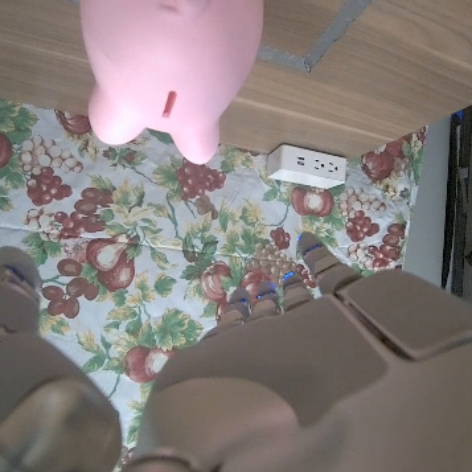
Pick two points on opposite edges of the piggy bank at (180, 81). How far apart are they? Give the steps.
Actual size ≈ 9.7 cm
Edges: (95, 81), (243, 81)
Size in pixels = 243 - 95 = 148 px
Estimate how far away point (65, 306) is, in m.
0.480
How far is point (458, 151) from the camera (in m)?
1.607
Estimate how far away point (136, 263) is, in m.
0.513
